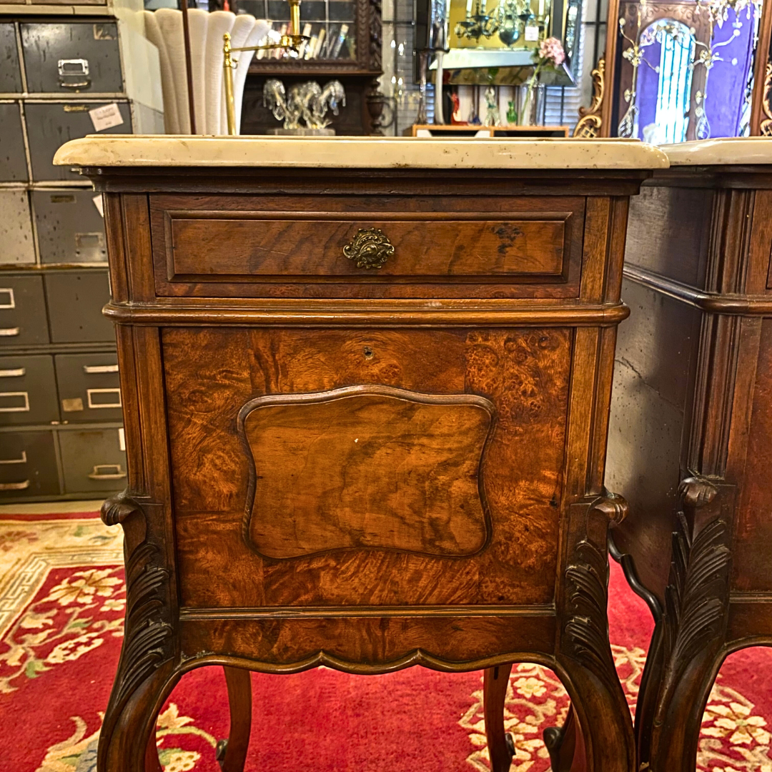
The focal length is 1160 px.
1. Can you estimate how far the white marble top at (x=364, y=153) is from the carved acanthus leaf detail at (x=588, y=610) (mm)? Roughly is fine. Return JSON.
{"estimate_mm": 397}
2. Give me the longest visible dimension of the shaped carved panel at (x=366, y=472). Answer in mm. Roughly is fine. Return JSON.
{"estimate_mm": 175}
3. What's the real length of the white marble top at (x=364, y=153), longest dimension (mm)? Roughly is fine. Return JSON.
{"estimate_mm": 429}
